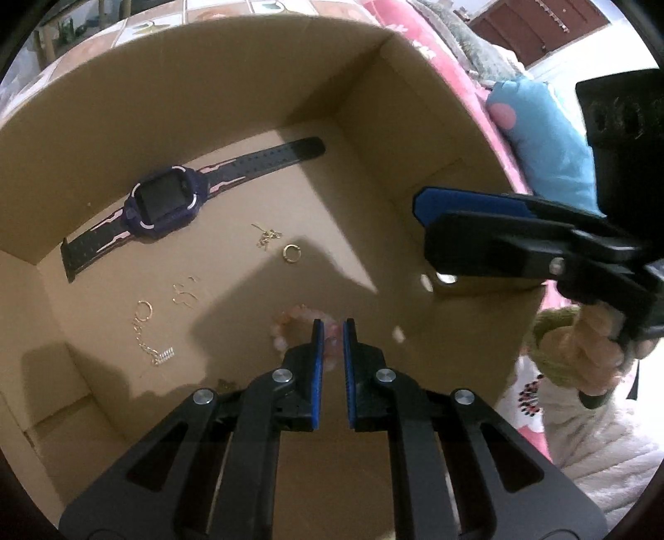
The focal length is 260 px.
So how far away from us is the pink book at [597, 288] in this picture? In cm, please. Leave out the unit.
No pink book in this image.
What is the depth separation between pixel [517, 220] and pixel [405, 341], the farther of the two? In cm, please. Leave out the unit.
14.4
